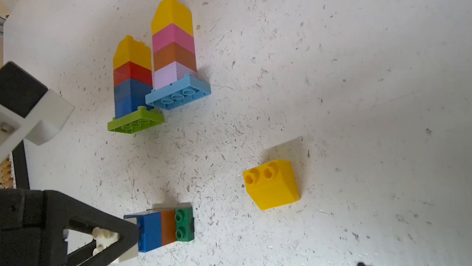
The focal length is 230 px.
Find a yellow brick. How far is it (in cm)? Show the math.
Pixel: (173, 12)
Endpoints: (154, 14), (191, 16)
Size in pixels = √((191 − 154)² + (16 − 14)²) = 37 px
Physical size ≈ 4.0 cm
Distance from the camera = focal length × physical size ÷ size in pixels = 230 × 4.0 ÷ 37 = 24.9 cm
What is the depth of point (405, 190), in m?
0.157
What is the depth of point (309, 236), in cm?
18.6
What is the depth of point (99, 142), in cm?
35.0
